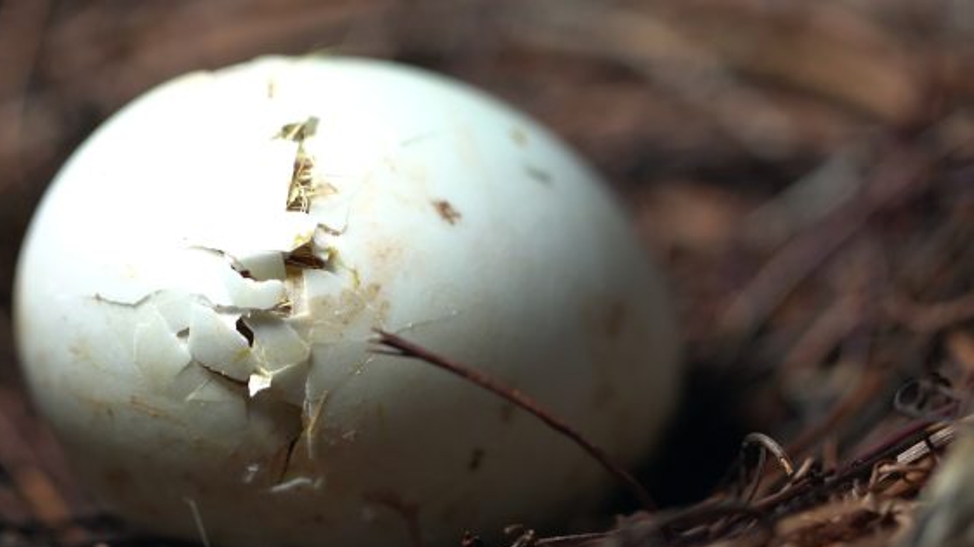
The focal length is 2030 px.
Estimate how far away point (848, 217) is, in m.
0.232
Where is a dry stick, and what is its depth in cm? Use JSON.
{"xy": [523, 403], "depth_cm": 17.3}
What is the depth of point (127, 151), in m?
0.184
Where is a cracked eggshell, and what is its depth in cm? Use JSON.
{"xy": [297, 287], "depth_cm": 17.2}
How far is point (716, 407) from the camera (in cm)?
21.9
